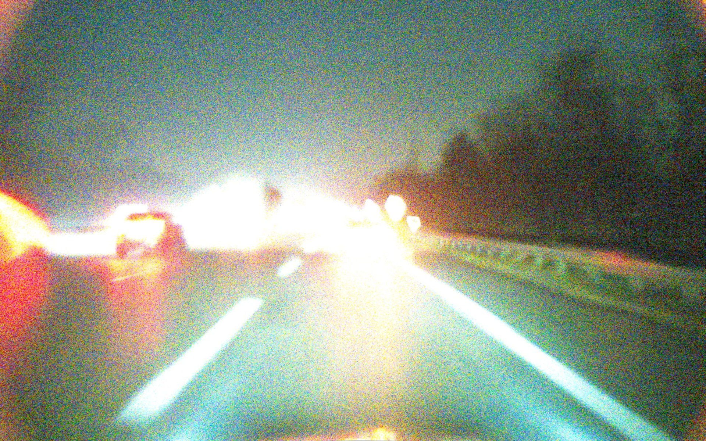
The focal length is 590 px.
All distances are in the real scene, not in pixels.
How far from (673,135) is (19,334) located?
14.9 m

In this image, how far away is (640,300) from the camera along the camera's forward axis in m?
11.1

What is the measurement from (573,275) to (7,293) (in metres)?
13.0

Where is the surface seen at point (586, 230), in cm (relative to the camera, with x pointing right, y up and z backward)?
(834, -46, -2176)

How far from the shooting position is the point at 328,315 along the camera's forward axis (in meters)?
9.33

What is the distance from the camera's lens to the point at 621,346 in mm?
7341

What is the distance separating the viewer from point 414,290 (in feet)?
41.0

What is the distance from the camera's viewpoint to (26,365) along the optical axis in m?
6.11

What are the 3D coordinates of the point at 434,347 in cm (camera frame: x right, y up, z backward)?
(92, -151, -724)

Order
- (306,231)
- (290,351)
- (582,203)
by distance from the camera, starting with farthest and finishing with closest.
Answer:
1. (306,231)
2. (582,203)
3. (290,351)

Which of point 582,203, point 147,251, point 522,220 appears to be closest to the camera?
point 147,251

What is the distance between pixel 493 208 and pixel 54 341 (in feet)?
88.8

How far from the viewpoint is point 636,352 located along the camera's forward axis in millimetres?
7051

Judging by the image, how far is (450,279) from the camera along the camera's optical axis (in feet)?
49.3

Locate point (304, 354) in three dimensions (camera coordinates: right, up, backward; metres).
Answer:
(-0.62, -1.49, -6.74)

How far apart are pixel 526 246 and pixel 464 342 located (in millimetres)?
21842

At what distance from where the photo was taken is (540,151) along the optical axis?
86.6ft

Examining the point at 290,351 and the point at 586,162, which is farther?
the point at 586,162

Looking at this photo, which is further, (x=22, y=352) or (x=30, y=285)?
(x=30, y=285)

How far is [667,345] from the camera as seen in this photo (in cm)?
741

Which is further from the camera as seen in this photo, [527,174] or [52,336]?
[527,174]

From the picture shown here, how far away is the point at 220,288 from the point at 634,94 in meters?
12.2

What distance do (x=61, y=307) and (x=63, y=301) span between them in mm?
654
